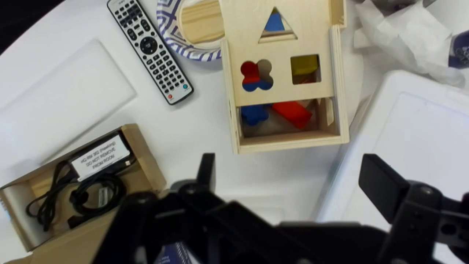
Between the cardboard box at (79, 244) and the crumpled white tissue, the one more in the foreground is the crumpled white tissue.
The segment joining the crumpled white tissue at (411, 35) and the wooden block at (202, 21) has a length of 307 millimetres.
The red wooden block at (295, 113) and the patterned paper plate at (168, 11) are 257 millimetres apart.
